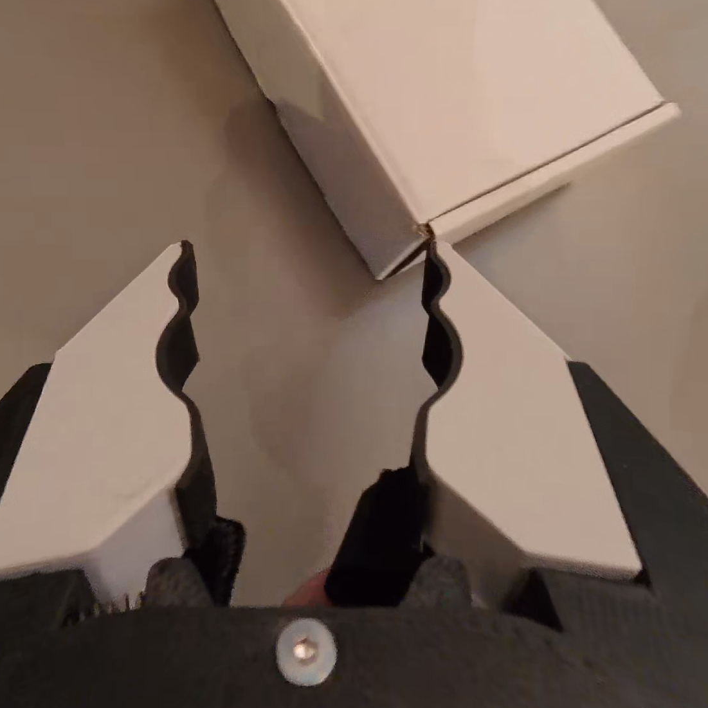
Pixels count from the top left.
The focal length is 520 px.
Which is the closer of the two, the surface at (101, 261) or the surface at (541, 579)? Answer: It looks like the surface at (541, 579) is nearer.
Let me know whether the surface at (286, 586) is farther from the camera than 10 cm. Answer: Yes.
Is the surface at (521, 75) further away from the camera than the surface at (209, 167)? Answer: No.
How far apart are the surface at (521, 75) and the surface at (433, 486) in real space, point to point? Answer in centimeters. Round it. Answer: Roughly 15 cm.
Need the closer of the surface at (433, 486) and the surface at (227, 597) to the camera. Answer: The surface at (433, 486), it seems.
